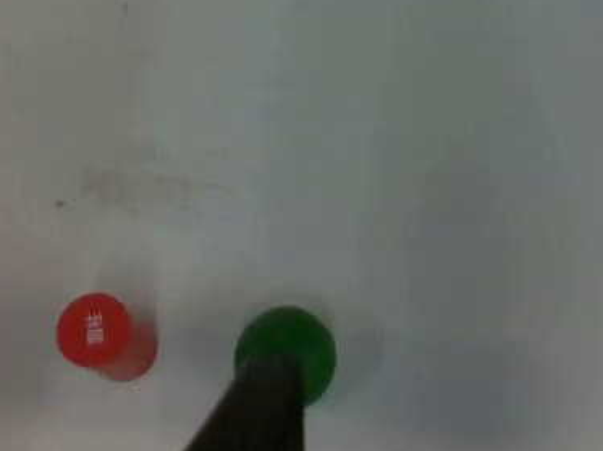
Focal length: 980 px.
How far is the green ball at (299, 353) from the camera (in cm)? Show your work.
True size ≈ 4.1 cm
Opposite edges: (247, 326), (334, 372)
Size in pixels = sqrt((334 - 247)^2 + (372 - 326)^2) = 98 px
Distance from the camera = focal length * true size / size in pixels = 980 * 4.1 / 98 = 41.0 cm
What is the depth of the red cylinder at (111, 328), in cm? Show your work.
True size ≈ 2.7 cm
Opposite edges: (91, 370), (123, 304)
Size in pixels = sqrt((123 - 91)^2 + (370 - 304)^2) = 73 px
Distance from the camera = focal length * true size / size in pixels = 980 * 2.7 / 73 = 36.2 cm
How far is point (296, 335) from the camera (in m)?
0.409
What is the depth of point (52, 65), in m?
0.490
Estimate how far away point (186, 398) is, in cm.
43.4
